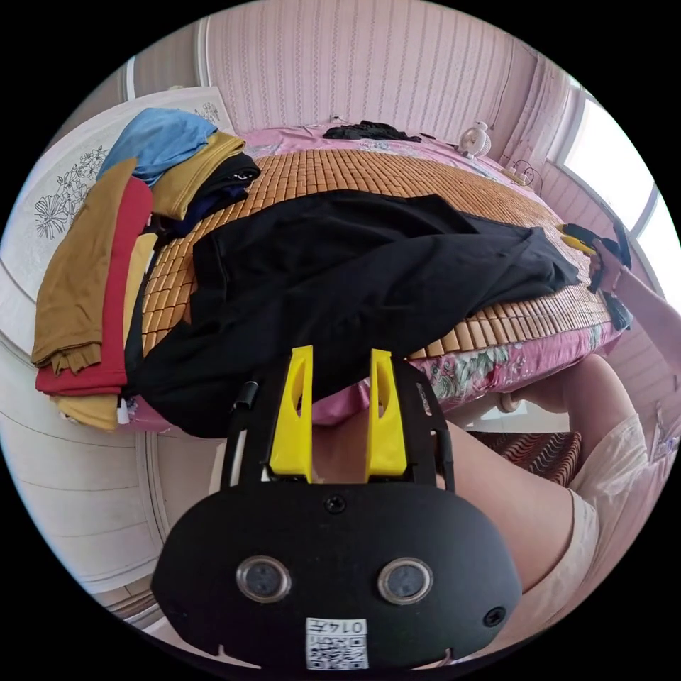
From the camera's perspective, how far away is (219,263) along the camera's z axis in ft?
0.992

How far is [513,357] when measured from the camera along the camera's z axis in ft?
1.037

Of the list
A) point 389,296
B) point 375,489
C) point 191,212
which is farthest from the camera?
point 191,212

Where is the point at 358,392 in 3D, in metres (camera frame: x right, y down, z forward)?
(0.024, 0.066, 0.285)

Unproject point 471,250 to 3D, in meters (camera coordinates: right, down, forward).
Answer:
(0.250, -0.186, 0.313)

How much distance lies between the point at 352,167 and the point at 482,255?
637 mm

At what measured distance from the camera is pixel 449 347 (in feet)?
0.964

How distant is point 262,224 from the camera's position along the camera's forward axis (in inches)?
14.12

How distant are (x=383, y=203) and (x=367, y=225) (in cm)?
9.2

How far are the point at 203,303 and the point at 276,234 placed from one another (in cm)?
18.2

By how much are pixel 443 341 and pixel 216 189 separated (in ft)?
2.152

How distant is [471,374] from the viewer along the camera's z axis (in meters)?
0.308

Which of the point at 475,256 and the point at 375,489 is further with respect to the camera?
the point at 475,256

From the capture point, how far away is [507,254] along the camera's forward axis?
33.0 cm

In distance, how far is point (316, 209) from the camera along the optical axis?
0.397m

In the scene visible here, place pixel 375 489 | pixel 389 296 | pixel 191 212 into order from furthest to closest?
1. pixel 191 212
2. pixel 389 296
3. pixel 375 489

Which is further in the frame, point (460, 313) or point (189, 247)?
point (189, 247)

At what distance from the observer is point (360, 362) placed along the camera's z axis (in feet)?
0.781

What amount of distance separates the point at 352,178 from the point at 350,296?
58.5 centimetres

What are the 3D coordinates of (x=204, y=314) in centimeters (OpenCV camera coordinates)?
(-21.1, -5.0, 26.2)

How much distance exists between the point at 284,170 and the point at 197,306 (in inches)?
27.28

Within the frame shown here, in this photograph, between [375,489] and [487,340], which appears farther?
[487,340]

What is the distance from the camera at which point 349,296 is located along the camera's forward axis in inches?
9.65
